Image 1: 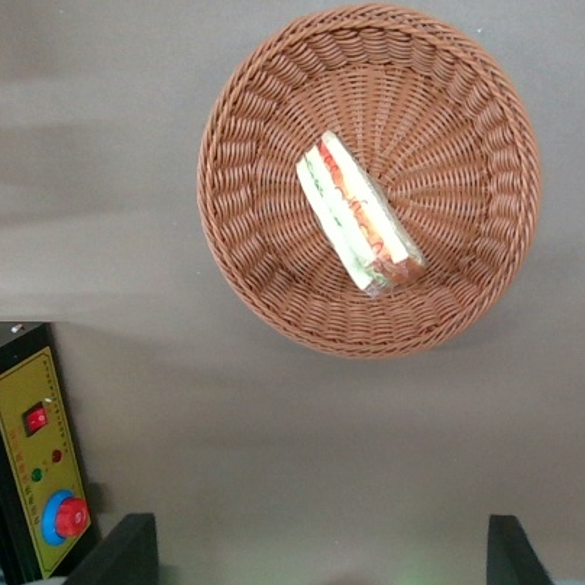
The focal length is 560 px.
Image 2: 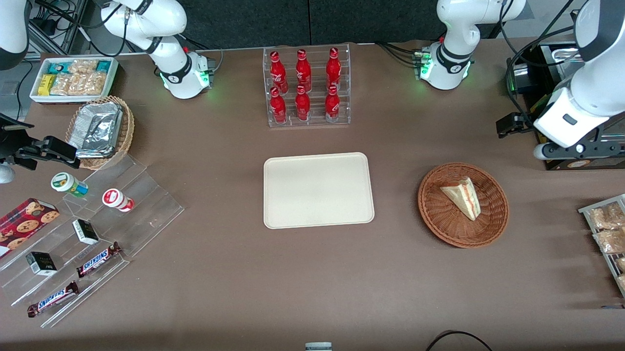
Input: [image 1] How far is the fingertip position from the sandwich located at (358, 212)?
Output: 12.8 inches.
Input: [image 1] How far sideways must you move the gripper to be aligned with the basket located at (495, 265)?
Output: Right: 5.0 inches.
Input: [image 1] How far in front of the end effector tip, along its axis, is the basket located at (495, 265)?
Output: 14.0 inches.
